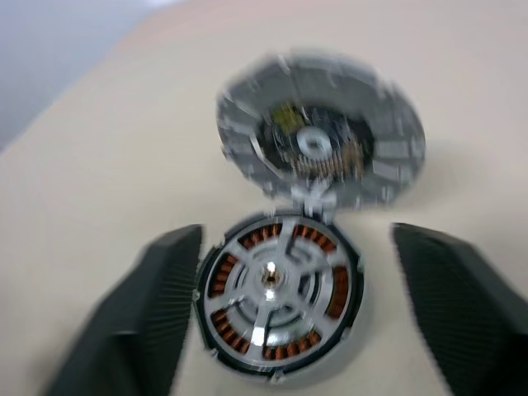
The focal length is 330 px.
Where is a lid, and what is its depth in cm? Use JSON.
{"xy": [322, 136], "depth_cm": 16.7}
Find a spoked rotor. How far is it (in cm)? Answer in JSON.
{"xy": [271, 284], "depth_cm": 15.8}
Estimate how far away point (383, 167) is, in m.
0.161
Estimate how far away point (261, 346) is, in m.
0.143
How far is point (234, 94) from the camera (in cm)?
16.1
